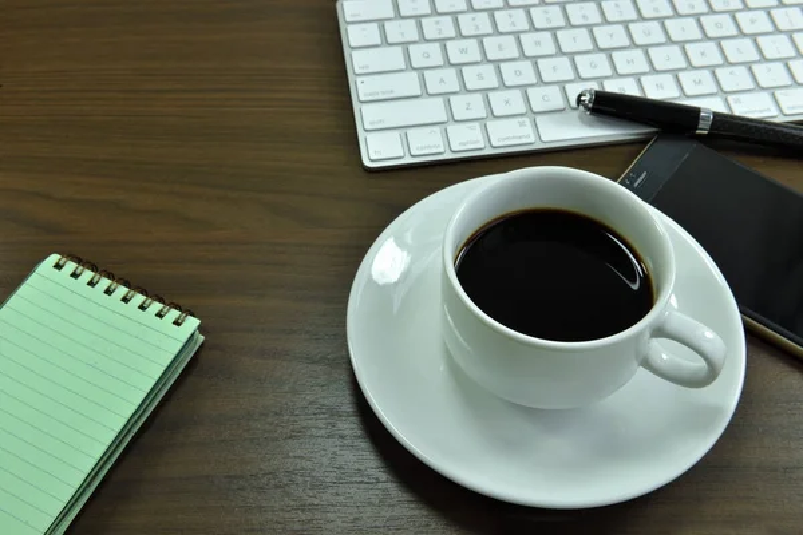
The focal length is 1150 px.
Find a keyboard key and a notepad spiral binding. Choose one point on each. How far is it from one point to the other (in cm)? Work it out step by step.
Keyboard key: pixel (582, 127), depth ≈ 51.8 cm
Notepad spiral binding: pixel (125, 284), depth ≈ 46.5 cm
Difference across the image ≈ 20.7 cm
Depth difference = 51.8 - 46.5 = 5.3 cm
Distance = √(difference across the image² + depth difference²) = √(20.7² + 5.3²) = 21.4 cm
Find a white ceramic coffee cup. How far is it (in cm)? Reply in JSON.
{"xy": [570, 360], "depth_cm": 38.5}
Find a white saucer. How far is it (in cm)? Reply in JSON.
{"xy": [513, 431], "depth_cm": 41.9}
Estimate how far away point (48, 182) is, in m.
0.504
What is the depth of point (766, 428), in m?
0.435
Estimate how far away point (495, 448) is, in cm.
41.3
